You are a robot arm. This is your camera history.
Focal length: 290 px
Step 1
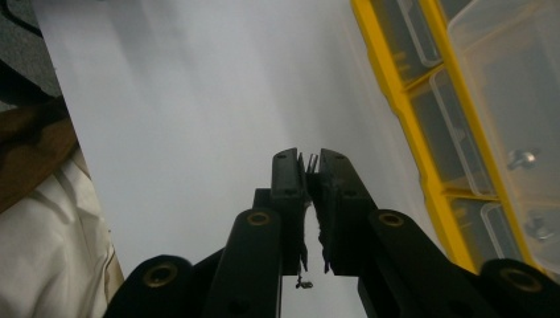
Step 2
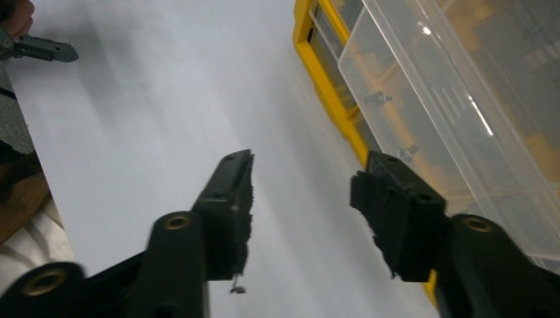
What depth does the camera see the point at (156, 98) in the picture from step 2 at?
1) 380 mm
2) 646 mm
1
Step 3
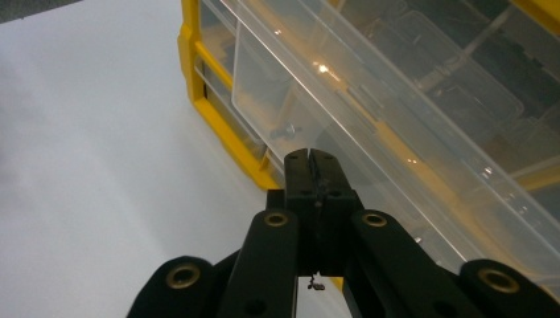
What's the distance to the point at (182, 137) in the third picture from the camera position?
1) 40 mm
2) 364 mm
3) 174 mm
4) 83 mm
2
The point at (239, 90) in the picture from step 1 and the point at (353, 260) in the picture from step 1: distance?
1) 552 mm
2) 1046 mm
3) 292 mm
3
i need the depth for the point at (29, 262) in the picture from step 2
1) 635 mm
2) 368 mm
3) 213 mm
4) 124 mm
2
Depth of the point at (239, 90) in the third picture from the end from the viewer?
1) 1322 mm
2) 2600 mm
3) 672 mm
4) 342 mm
4
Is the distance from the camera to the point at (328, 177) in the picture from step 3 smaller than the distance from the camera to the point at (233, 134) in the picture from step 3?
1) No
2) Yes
2
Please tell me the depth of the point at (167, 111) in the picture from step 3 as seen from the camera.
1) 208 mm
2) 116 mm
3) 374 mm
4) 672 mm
3
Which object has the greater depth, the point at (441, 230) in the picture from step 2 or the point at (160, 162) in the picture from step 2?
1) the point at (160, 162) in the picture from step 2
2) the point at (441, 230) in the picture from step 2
1
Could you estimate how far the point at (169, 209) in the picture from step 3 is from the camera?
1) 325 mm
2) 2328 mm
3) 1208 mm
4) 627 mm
1
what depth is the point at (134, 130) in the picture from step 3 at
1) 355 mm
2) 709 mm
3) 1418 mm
1
